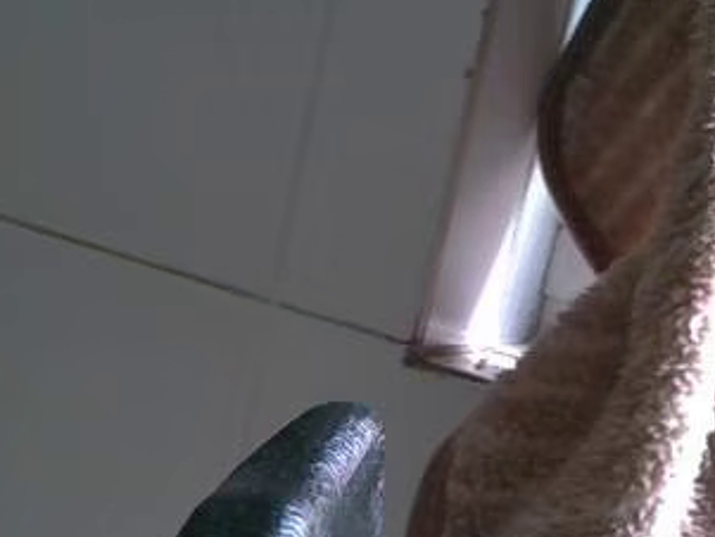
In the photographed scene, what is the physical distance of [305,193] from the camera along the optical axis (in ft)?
1.024

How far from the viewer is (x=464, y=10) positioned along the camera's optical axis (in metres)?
0.284

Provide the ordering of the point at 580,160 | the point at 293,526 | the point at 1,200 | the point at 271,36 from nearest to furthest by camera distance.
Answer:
the point at 293,526 < the point at 580,160 < the point at 271,36 < the point at 1,200

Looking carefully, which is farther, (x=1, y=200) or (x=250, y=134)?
(x=1, y=200)

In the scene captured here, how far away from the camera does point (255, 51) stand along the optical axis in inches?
12.84

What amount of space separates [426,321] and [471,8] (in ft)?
0.298

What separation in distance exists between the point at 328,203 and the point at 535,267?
68mm

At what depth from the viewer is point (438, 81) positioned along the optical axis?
28.7cm

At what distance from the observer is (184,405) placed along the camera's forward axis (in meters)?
0.339

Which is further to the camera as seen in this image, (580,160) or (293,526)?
(580,160)

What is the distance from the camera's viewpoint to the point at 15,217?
0.392 m

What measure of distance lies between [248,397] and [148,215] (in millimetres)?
76

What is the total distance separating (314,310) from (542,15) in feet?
0.367

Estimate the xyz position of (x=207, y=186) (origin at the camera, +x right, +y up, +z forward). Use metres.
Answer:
(-0.049, 0.026, 0.336)

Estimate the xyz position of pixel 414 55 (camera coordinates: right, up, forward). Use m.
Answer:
(0.018, 0.062, 0.292)

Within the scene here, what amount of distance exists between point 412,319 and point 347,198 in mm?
44

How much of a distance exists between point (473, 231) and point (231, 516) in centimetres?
20.9

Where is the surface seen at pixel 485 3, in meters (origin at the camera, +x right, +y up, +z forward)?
(0.037, 0.075, 0.280)

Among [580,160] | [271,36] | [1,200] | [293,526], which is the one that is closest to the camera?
[293,526]

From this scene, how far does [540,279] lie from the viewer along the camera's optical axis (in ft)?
0.942

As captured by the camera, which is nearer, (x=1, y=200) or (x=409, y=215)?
(x=409, y=215)

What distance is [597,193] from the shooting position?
26.7cm

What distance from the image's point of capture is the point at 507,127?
27.5 cm
